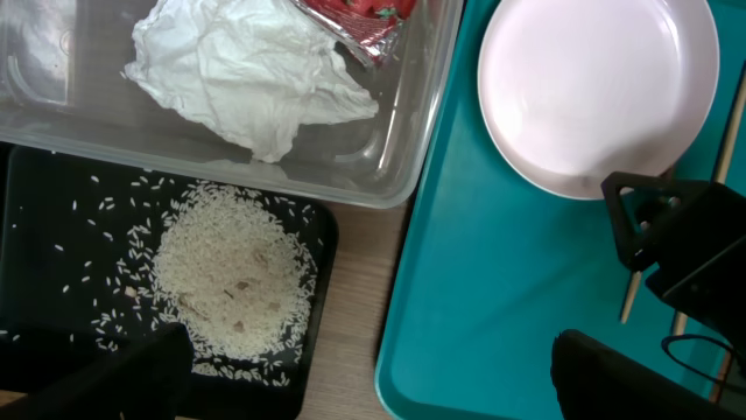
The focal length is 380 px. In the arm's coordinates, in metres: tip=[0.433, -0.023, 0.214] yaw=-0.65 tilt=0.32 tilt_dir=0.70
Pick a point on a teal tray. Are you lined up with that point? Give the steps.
Teal tray: pixel (511, 275)
Going straight down, the gripper lands at: (353, 215)
Gap right in the picture ≈ 0.136 m
Gap up in the picture ≈ -0.053 m
Picture right, in the arm's axes = (cos(yaw), sin(yaw)) = (cos(-0.65), sin(-0.65)) = (0.796, -0.605)
Picture up, in the arm's axes = (-sin(yaw), cos(yaw)) = (0.605, 0.796)
Move = gap right * picture right + gap up * picture up = 0.136 * (0.796, -0.605) + (-0.053) * (0.605, 0.796) = (0.076, -0.124) m
New position = tip + move = (0.433, -0.023) + (0.076, -0.124) = (0.509, -0.147) m
Distance to move = sqrt(0.076^2 + (-0.124)^2) = 0.145 m
Lined up (within 0.02 m)? 0.145 >= 0.02, so no
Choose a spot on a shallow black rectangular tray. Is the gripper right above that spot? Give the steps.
Shallow black rectangular tray: pixel (50, 181)
Going straight down, the gripper lands at: (353, 215)
Gap right in the picture ≈ -0.235 m
Gap up in the picture ≈ 0.027 m
Picture right, in the arm's axes = (cos(yaw), sin(yaw)) = (cos(-0.65), sin(-0.65)) = (0.796, -0.605)
Picture up, in the arm's axes = (-sin(yaw), cos(yaw)) = (0.605, 0.796)
Move = gap right * picture right + gap up * picture up = -0.235 * (0.796, -0.605) + 0.027 * (0.605, 0.796) = (-0.171, 0.164) m
New position = tip + move = (0.433, -0.023) + (-0.171, 0.164) = (0.262, 0.141) m
Distance to move = sqrt((-0.171)^2 + 0.164^2) = 0.237 m
Lined up (within 0.02 m)? 0.237 >= 0.02, so no
